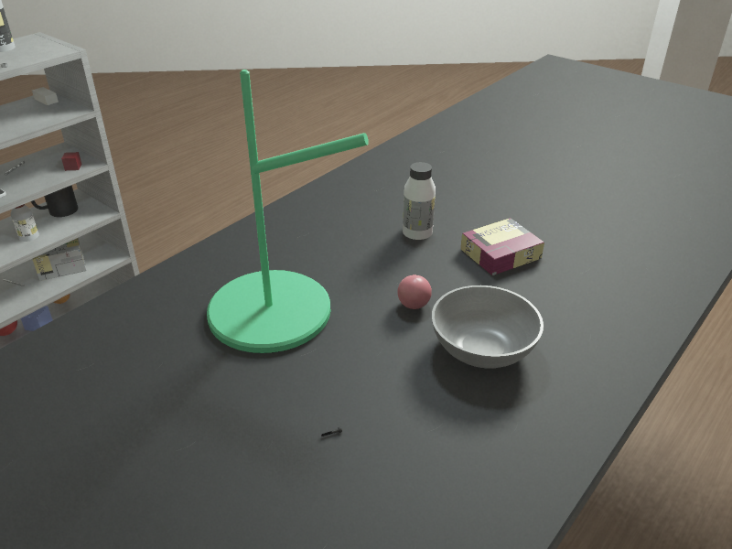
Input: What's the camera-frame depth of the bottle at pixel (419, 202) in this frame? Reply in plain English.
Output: The camera is 951 mm from the bottle at pixel (419, 202).
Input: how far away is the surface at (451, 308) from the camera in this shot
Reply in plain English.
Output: Roughly 817 mm from the viewpoint.
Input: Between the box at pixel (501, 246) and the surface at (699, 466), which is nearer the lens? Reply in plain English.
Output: That would be the box at pixel (501, 246).
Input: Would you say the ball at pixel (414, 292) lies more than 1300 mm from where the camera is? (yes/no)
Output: No.
